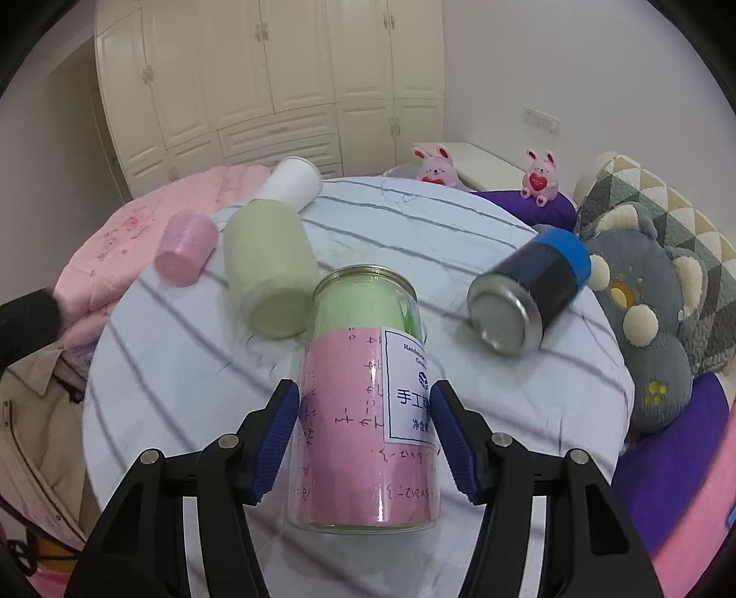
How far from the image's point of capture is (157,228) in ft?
2.561

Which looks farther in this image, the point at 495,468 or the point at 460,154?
the point at 460,154

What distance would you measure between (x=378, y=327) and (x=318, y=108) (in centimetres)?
189.4

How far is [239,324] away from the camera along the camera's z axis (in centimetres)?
22.5

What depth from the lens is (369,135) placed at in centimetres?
165.5

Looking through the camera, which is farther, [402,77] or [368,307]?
[402,77]

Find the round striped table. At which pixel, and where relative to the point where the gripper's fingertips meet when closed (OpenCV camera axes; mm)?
(414, 230), offset (56, -130, 172)

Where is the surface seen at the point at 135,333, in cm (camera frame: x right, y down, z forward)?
(-23.6, 1.9, 22.4)

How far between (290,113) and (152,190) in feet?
3.673

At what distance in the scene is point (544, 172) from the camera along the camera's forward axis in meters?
0.602

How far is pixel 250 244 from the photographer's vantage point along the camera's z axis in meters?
0.196

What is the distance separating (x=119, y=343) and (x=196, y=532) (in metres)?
0.215

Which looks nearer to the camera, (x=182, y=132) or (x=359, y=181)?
(x=359, y=181)

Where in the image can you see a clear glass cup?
[368, 405]

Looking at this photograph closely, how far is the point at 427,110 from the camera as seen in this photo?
157.5 centimetres

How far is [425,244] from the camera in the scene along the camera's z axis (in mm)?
282

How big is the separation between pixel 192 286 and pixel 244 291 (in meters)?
0.135

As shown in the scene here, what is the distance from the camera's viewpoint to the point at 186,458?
0.068 metres

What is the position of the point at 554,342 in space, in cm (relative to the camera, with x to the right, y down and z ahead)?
(14.9, 2.1, 18.5)
